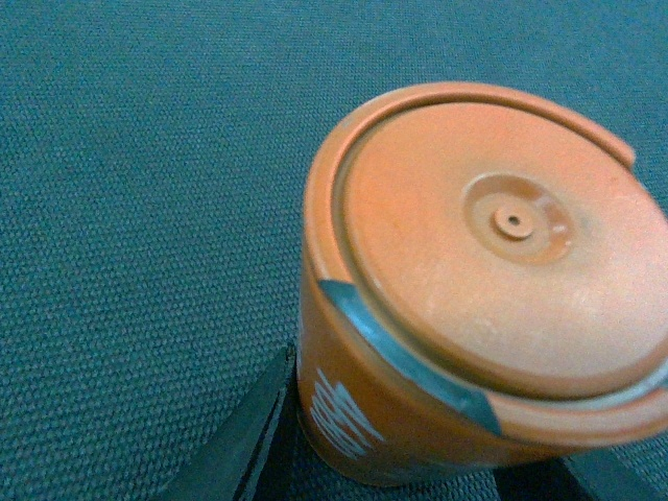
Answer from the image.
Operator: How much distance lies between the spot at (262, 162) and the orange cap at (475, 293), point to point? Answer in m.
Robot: The distance of the spot at (262, 162) from the orange cap at (475, 293) is about 0.114 meters.
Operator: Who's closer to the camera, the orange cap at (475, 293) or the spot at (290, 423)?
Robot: In this photo, of the orange cap at (475, 293) and the spot at (290, 423), the one closer to the camera is the orange cap at (475, 293).
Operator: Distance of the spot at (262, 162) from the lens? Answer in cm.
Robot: From the lens, the spot at (262, 162) is about 15.0 centimeters away.
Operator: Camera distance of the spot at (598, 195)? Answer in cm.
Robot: The spot at (598, 195) appears at a camera distance of 6.1 centimeters.
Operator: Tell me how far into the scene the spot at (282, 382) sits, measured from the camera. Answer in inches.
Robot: The spot at (282, 382) is at a depth of 3.3 inches.
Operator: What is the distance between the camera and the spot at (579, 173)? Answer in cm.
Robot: From the lens, the spot at (579, 173) is about 6.2 centimeters away.
